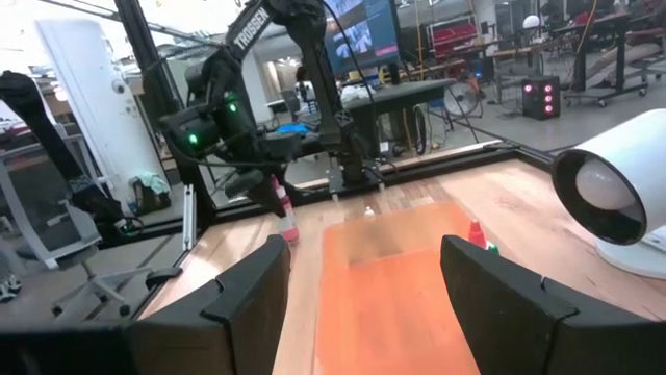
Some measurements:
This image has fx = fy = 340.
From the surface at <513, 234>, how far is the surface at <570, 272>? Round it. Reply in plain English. The actual distance between the surface at <513, 234> and the surface at <570, 272> is close to 0.10 meters.
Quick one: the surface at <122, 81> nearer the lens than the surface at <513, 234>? No
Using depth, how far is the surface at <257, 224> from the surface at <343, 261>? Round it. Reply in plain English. The real-world distance between the surface at <257, 224> and the surface at <343, 261> is approximately 0.29 meters.
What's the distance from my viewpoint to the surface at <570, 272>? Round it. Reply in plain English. Looking through the camera, the surface at <570, 272> is about 0.37 meters away.
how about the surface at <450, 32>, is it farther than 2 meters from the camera Yes
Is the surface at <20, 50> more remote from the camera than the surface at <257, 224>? Yes
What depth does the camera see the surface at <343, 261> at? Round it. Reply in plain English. The range from the camera to the surface at <343, 261> is 0.50 meters.
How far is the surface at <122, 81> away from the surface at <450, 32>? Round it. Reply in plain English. Measured in 3D, the distance from the surface at <122, 81> to the surface at <450, 32> is 4.10 meters.
